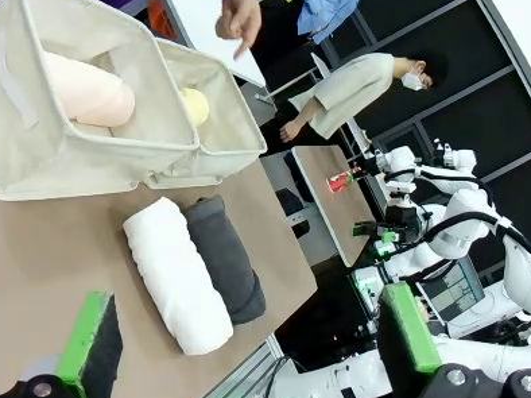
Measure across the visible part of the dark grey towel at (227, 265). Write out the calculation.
Real size ~ 20.4 cm
Endpoints: (198, 201), (252, 318)
Size in pixels = sqrt((252 - 198)**2 + (318 - 201)**2) = 129 px
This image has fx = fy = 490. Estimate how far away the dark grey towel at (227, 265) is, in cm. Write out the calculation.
Depth = focal length * real size / size in pixels = 490 * 20.4 / 129 = 77.5 cm
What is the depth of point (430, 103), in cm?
411.1
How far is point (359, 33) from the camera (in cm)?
439.2
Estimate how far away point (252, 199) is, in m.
1.13
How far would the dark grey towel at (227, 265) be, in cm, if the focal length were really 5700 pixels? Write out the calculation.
Depth = focal length * real size / size in pixels = 5700 * 20.4 / 129 = 901.4 cm
